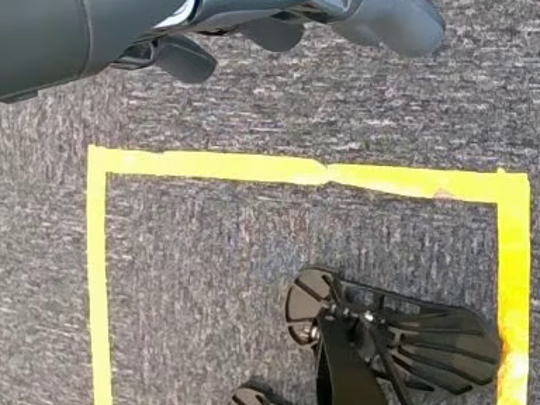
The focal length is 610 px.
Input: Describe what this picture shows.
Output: A dark robotic hand reaches in at the top left, above a floor marked with yellow tape, with a black object with ribbed, fan-like parts near the lower right.
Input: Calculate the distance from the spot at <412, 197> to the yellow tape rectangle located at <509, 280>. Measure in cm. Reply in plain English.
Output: Approximately 14.2 centimeters.
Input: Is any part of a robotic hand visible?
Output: Yes, at the top left.
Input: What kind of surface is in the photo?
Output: It is a grey, speckled carpeted floor.
